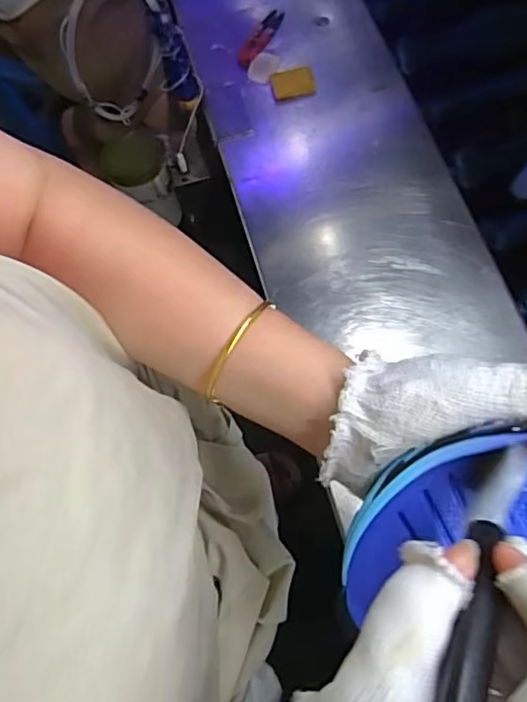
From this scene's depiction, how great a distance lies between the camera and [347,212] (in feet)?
2.149

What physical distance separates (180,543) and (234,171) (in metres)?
0.521

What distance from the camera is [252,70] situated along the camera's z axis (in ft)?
2.348

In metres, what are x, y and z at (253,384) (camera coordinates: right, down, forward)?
(-0.004, 0.016, 0.296)

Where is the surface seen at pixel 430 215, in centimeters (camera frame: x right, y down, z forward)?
(18.2, -14.8, 63.4)

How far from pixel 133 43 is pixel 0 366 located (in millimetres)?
887

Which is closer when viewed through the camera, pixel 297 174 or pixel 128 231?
pixel 128 231

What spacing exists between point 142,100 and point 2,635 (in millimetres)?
741

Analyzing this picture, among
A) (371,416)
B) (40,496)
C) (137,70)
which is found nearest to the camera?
(40,496)

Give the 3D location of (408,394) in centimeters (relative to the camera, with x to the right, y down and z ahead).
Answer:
(6.3, 1.9, 25.9)

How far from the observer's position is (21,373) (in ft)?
0.595

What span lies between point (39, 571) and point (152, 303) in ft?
0.491

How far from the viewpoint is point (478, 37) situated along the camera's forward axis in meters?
0.768

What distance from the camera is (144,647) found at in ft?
0.684

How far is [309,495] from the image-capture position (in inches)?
48.09

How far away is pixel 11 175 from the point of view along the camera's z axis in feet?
0.921

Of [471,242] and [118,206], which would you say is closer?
[118,206]

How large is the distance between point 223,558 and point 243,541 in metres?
0.017

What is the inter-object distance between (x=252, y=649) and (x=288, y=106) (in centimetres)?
57.6

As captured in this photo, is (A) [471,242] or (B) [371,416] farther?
(A) [471,242]

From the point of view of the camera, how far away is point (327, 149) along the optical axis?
2.246 feet

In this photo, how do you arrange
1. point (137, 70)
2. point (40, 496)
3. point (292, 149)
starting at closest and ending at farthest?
point (40, 496)
point (292, 149)
point (137, 70)

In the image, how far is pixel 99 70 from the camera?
3.096ft
